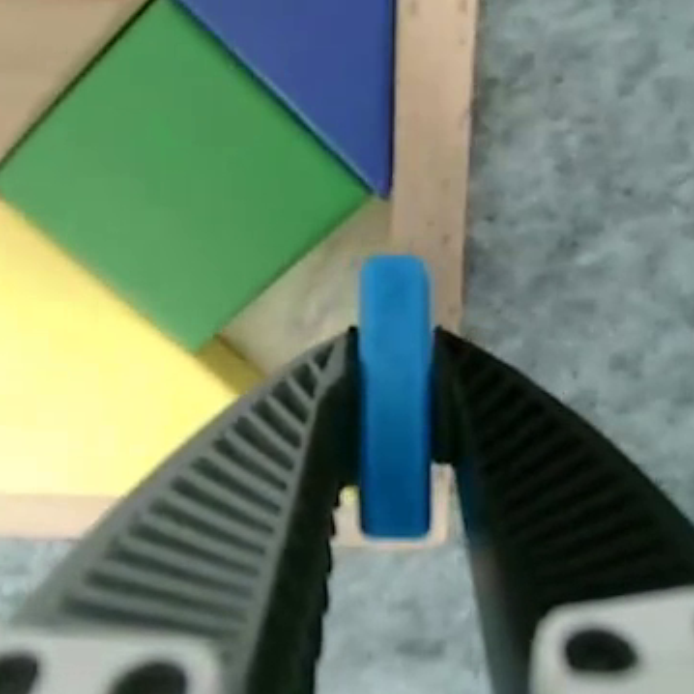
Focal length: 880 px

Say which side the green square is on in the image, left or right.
Left.
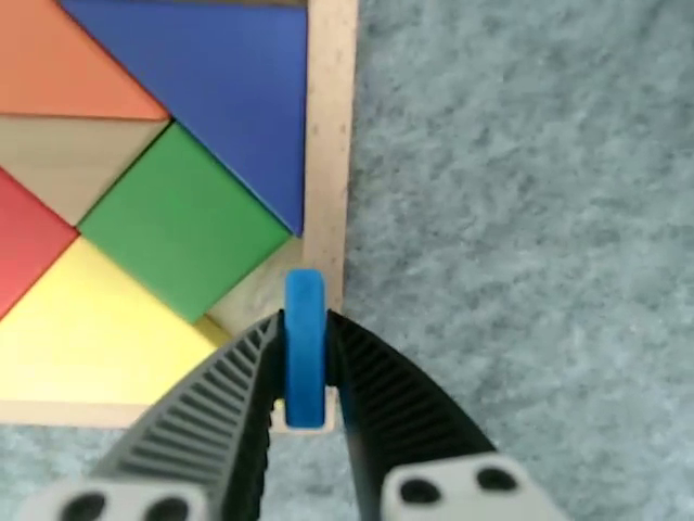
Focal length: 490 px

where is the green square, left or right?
Left.
